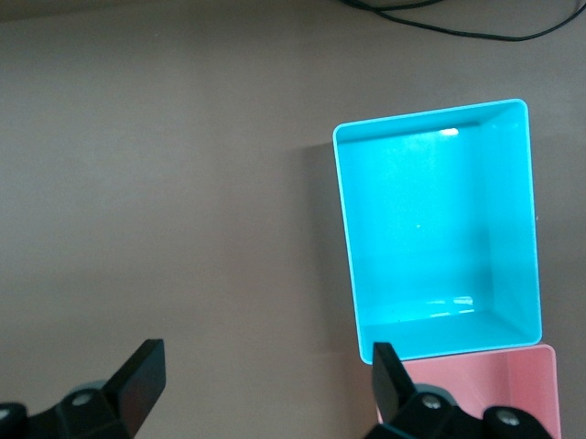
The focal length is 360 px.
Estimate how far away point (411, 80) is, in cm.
52.7
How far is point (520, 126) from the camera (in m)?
0.448
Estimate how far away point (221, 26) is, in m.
0.526
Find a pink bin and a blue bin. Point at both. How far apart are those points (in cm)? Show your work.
Pink bin: pixel (507, 377), depth ≈ 57.6 cm
Blue bin: pixel (436, 185), depth ≈ 54.3 cm
Difference across the image ≈ 33.9 cm
Depth difference = 57.6 − 54.3 = 3.3 cm
Distance = √(difference across the image² + depth difference²) = √(33.9² + 3.3²) = 34.1 cm
